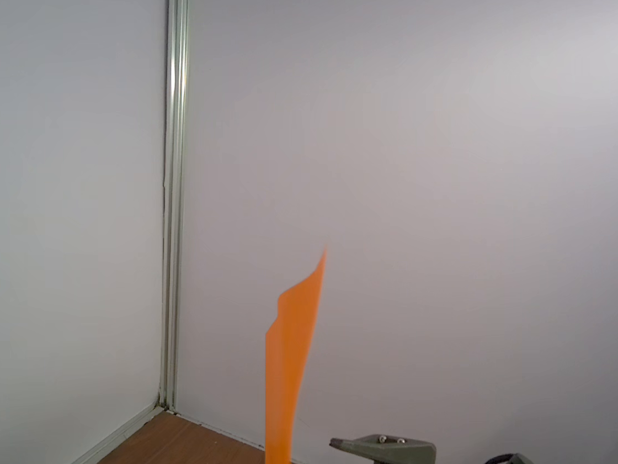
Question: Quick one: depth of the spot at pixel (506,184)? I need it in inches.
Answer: 24.7 in

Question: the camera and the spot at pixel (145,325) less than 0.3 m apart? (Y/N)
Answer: N

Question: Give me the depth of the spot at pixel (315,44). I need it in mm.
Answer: 698 mm

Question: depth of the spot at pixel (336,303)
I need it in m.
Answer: 0.712 m

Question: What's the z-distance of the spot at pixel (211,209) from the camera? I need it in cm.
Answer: 77.6 cm

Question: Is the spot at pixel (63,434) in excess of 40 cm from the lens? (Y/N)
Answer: Y

